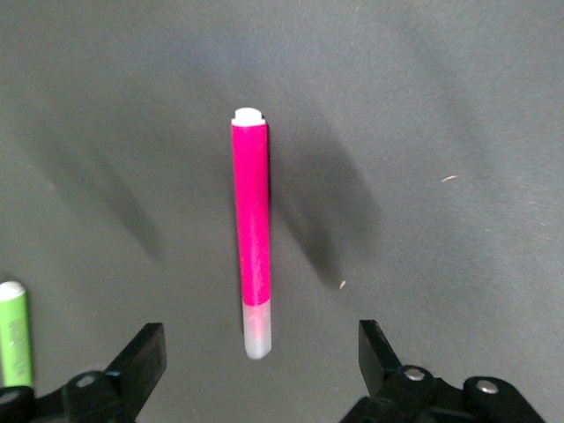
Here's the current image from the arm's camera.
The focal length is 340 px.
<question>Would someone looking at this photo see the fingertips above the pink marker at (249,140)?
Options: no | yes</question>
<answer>no</answer>
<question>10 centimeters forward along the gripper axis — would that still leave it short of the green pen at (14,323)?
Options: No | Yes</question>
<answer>No</answer>
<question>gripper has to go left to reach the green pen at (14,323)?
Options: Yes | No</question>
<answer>Yes</answer>
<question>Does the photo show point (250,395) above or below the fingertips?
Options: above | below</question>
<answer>below</answer>
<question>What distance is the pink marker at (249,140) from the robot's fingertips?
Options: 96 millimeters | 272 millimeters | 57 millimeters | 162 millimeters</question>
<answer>96 millimeters</answer>
